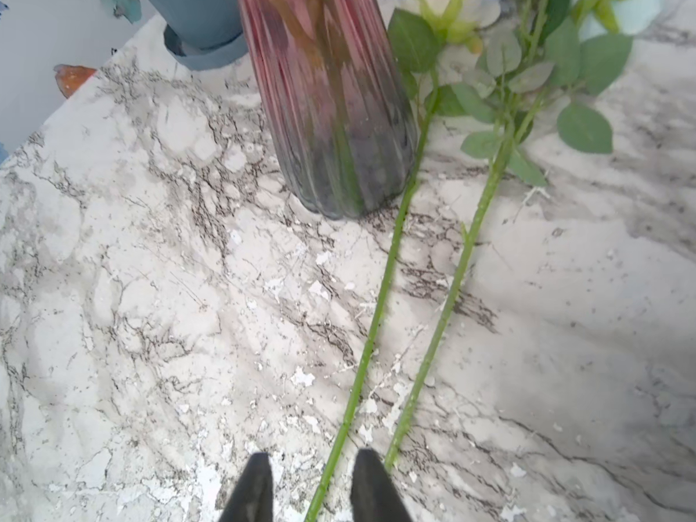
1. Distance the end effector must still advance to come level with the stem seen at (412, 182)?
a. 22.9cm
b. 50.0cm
a
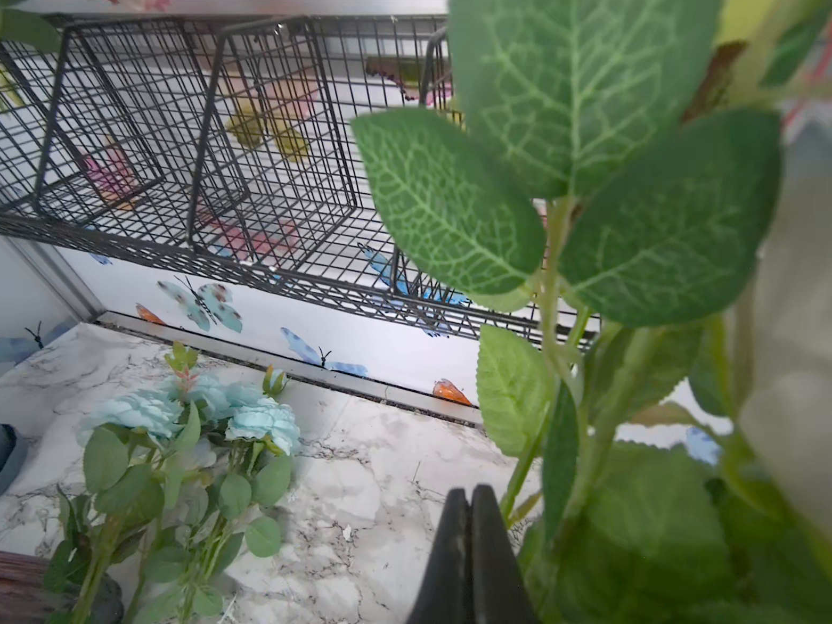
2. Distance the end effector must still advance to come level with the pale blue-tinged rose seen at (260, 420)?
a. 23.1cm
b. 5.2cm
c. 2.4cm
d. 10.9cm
a
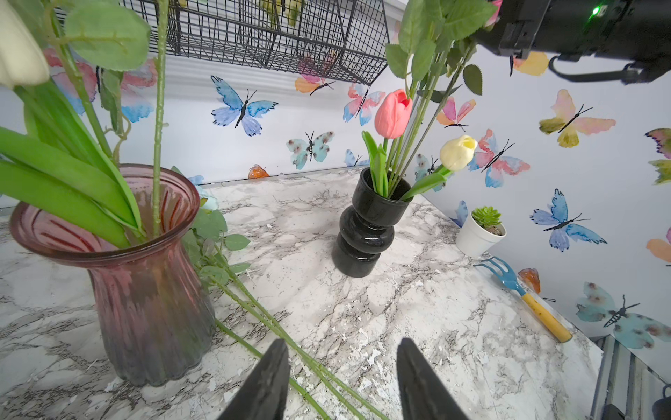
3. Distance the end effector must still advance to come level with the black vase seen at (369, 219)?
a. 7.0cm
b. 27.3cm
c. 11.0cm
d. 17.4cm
b
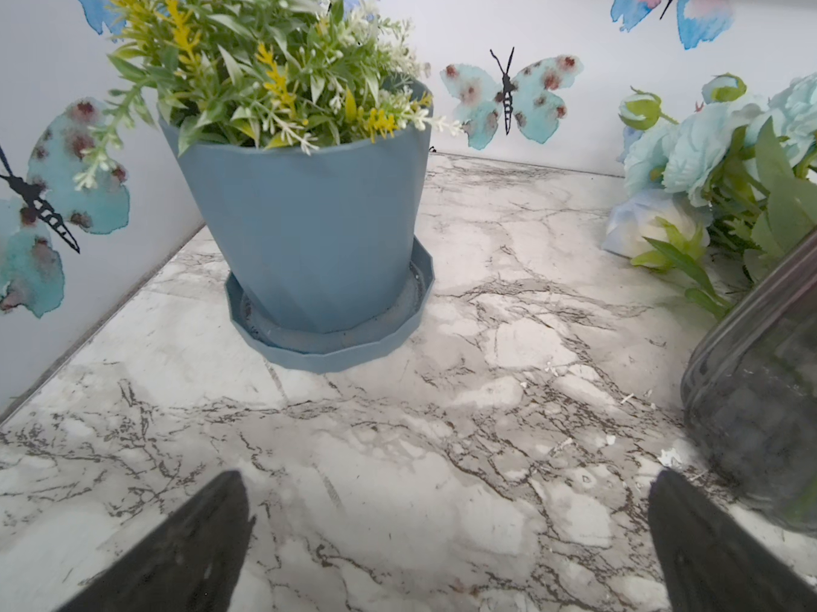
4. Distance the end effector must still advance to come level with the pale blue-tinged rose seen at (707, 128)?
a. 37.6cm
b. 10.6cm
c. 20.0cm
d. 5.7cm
c
